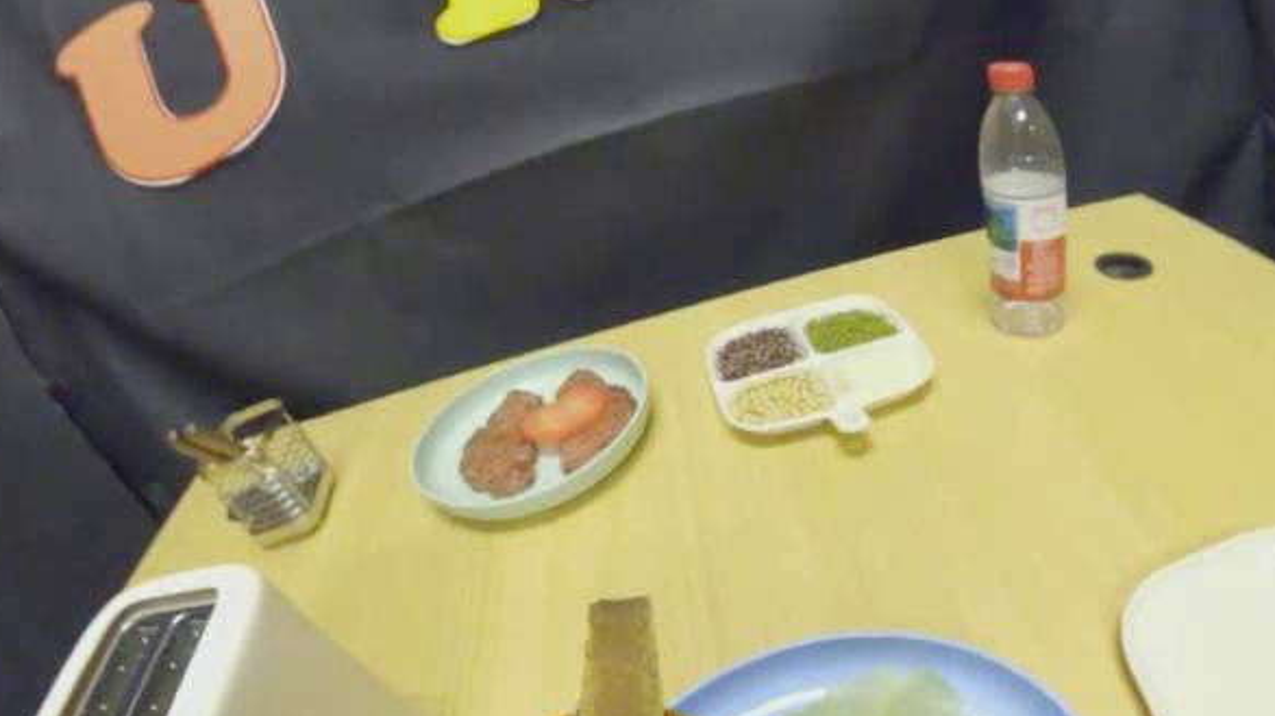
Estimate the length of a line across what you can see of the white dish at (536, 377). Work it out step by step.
Actual size ≈ 20.9 cm
Edges: (422, 491), (648, 378)
Apparent size = √((648 − 422)² + (491 − 378)²) = 253 px
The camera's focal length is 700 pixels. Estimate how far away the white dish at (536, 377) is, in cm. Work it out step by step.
Distance = focal length × actual size / apparent size = 700 × 20.9 / 253 = 57.8 cm
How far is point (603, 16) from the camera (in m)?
0.65
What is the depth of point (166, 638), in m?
0.22
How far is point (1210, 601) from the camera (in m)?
0.25
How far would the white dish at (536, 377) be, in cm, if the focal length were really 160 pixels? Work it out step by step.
Distance = focal length × actual size / apparent size = 160 × 20.9 / 253 = 13.2 cm
